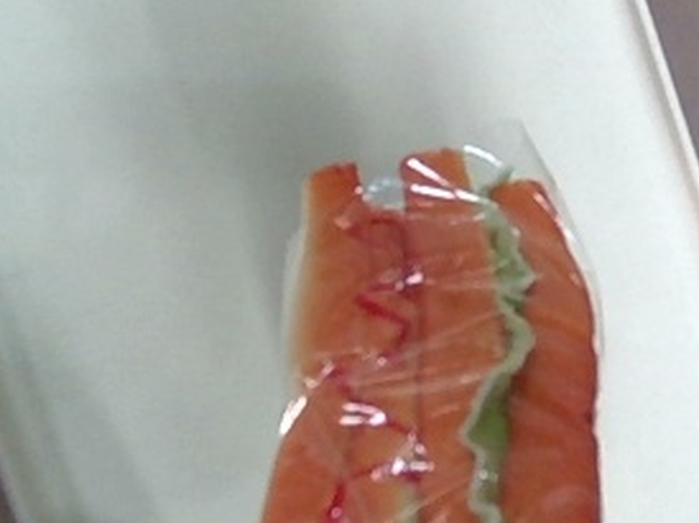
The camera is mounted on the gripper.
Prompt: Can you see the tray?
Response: yes

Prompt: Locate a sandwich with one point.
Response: (427, 457)

